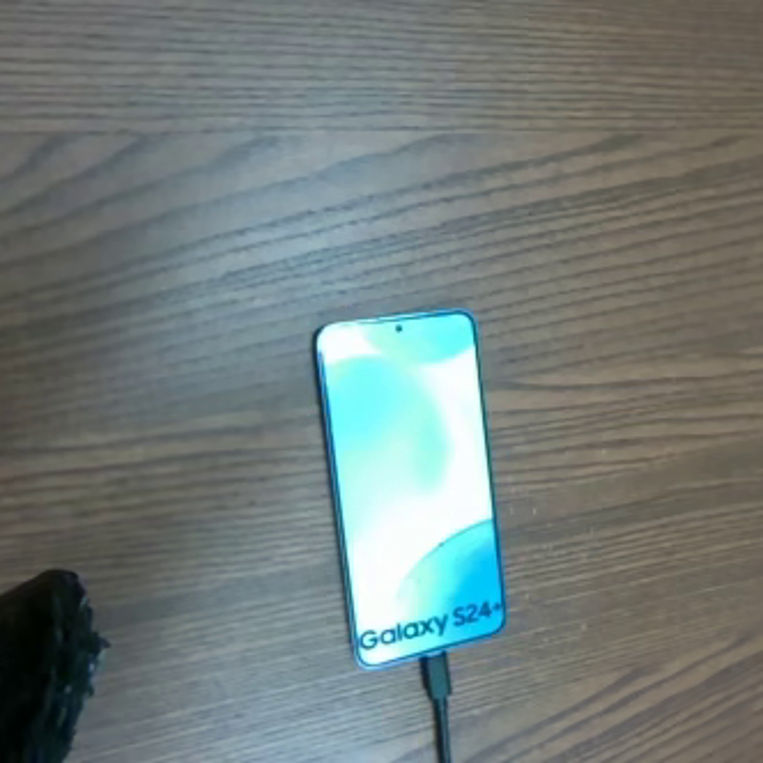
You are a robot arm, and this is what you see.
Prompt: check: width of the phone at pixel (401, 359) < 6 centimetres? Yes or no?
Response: no

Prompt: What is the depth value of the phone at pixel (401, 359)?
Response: 0.338 metres

